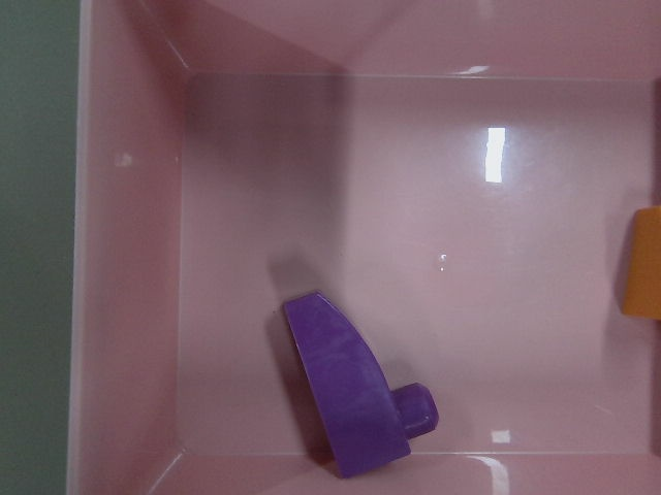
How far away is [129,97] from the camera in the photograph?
0.215 meters

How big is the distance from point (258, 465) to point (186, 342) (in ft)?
0.268

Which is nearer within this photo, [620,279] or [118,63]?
[118,63]

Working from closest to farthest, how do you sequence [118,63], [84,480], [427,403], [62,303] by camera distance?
[84,480] → [118,63] → [427,403] → [62,303]

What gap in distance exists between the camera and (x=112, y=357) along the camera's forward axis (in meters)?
0.202

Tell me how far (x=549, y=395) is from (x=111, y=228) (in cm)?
25.8

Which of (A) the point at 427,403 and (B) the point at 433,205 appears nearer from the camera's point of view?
(A) the point at 427,403

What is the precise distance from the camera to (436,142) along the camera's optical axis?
0.290 m

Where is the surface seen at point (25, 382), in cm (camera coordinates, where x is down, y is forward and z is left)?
(7.9, 28.3, 18.1)

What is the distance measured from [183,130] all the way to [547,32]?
8.09 inches

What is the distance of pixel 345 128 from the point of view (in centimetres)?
28.9

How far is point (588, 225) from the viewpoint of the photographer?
29.0 cm

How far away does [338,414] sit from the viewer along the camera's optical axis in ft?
0.833

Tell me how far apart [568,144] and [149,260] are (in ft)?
0.822

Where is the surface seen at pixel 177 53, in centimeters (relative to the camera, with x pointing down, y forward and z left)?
(-10.8, 26.3, 8.4)

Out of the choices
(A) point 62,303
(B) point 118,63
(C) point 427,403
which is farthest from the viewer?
(A) point 62,303

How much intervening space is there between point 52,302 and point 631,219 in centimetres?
35.2

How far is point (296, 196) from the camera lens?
287 millimetres

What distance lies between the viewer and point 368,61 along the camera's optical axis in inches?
10.69

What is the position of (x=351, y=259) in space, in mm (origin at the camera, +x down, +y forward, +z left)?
(6, 287, -13)

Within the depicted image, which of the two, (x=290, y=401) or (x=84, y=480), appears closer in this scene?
(x=84, y=480)

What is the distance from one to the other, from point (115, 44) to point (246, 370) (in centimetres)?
18.3

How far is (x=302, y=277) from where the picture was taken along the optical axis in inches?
11.25
